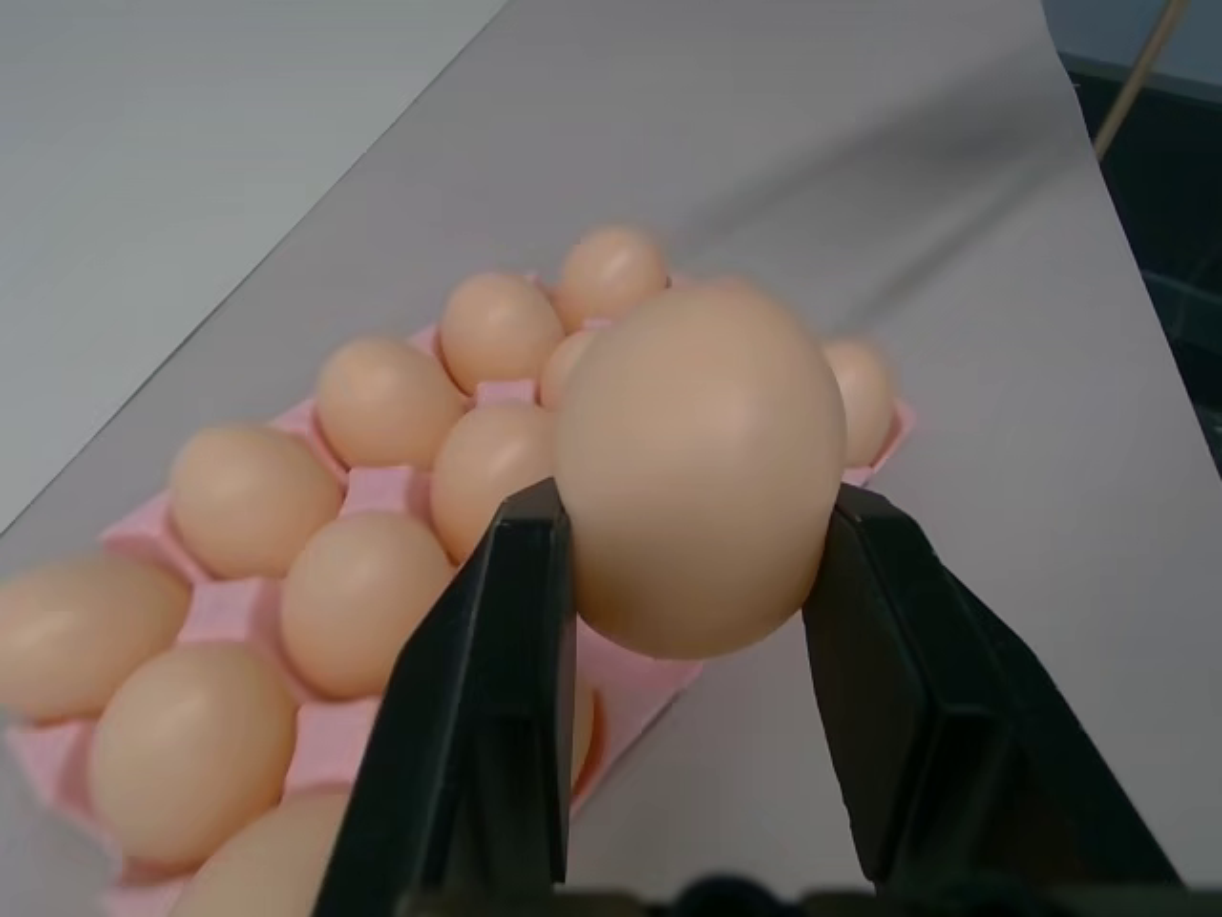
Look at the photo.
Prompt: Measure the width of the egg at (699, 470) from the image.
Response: Best guess: 0.035 m.

